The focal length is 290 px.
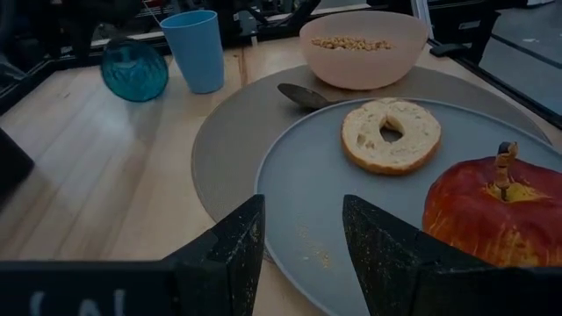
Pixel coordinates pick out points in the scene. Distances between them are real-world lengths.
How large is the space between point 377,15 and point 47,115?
539 mm

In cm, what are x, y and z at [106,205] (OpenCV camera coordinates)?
(-17.2, 4.4, 27.6)

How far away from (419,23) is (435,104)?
159 mm

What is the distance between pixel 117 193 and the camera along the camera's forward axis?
287 millimetres

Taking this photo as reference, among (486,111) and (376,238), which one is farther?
(486,111)

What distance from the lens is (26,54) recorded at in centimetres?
218.2

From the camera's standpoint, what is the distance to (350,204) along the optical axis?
0.098 meters

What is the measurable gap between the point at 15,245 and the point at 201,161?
17.6 cm

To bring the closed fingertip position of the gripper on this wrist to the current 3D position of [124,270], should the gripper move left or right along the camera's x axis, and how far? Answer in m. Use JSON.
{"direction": "left", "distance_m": 0.029}

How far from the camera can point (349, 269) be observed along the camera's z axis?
197mm

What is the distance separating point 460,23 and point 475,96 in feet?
1.210

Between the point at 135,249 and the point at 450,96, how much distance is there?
0.391m

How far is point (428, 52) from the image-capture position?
47.8 cm

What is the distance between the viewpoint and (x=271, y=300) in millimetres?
193

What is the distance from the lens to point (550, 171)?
145mm

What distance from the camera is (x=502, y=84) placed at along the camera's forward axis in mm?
373

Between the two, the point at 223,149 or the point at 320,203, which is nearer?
the point at 320,203

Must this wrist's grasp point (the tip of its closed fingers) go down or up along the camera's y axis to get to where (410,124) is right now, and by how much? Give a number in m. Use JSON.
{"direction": "up", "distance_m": 0.056}

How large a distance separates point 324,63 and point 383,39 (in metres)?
0.147

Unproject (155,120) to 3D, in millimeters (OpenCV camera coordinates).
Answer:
(-175, -55, 390)

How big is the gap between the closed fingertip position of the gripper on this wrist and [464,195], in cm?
9.0

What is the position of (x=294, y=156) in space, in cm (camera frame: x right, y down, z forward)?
(1.2, -0.4, 28.8)

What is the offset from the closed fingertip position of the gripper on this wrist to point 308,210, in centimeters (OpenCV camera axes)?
(1.2, 2.3, 13.0)

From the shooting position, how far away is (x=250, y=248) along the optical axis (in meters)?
0.078

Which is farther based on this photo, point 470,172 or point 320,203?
point 320,203

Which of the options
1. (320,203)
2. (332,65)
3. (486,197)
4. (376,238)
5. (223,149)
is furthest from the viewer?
(332,65)

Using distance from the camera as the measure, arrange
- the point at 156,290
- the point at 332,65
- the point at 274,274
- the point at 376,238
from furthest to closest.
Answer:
the point at 332,65 → the point at 274,274 → the point at 376,238 → the point at 156,290
